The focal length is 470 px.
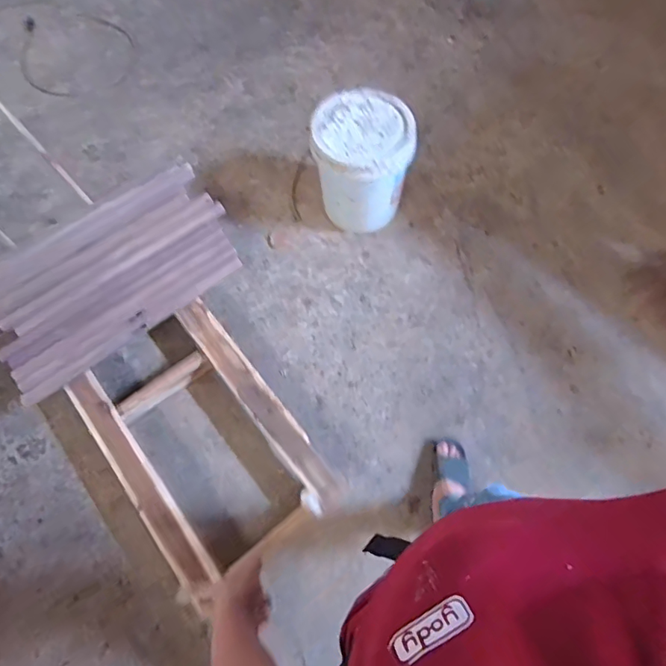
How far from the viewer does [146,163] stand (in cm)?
180.2

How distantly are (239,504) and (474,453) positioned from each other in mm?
666

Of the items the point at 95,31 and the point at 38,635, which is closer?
the point at 38,635

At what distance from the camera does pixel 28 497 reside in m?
1.34

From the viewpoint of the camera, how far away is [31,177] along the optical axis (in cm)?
183.1

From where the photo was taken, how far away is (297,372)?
4.720 feet

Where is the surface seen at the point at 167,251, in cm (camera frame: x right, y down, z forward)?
(-51.2, -25.1, 148.2)

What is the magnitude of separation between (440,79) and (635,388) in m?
1.47

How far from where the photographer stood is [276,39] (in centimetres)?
205.4

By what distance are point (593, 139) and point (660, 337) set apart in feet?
2.69

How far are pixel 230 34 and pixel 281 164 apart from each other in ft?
2.73

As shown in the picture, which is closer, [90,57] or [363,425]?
[363,425]

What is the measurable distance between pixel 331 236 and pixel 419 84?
0.80 metres

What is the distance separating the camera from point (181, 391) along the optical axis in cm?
139.8

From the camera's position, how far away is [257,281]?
1583 mm

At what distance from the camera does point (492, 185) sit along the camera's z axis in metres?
1.63

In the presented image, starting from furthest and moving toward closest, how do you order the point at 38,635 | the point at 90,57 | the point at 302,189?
the point at 90,57, the point at 302,189, the point at 38,635

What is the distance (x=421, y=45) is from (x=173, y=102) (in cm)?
109.6

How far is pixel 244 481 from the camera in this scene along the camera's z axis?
52.69 inches

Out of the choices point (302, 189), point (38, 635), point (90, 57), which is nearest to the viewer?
point (38, 635)

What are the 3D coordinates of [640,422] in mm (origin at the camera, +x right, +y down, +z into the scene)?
(870, 253, 1325)

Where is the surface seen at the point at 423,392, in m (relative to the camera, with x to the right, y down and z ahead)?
(0.265, 0.173, 1.379)

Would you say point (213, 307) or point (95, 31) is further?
point (95, 31)
